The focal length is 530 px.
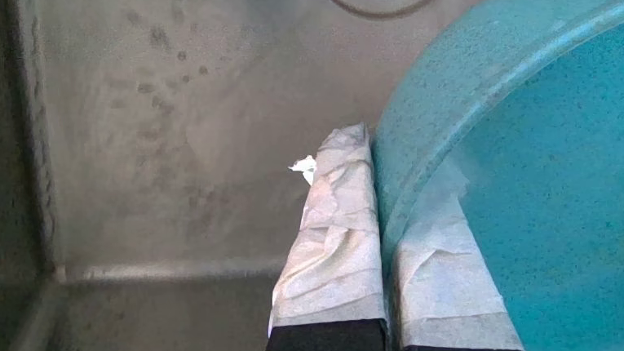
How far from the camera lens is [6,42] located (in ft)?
1.013

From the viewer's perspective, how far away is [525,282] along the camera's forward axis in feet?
0.607

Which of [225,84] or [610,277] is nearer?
[610,277]

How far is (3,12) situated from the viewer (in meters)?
0.304

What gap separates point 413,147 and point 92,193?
33.0 centimetres

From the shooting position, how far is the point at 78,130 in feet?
1.186

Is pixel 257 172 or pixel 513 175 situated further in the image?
pixel 257 172

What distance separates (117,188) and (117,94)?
72 mm

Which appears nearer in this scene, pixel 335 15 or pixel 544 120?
pixel 544 120

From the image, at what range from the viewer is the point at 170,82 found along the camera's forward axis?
365mm

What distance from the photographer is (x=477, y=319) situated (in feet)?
0.282

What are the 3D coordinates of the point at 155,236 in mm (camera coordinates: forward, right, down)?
(413, -121, 47)

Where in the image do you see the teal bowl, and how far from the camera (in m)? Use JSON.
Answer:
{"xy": [612, 209], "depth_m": 0.179}

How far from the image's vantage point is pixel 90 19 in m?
0.334

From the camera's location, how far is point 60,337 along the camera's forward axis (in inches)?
14.75

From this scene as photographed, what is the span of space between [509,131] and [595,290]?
0.069 meters

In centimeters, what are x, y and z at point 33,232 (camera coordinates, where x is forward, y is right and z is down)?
(36.9, -19.2, 3.9)

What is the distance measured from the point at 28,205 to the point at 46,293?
0.075 m
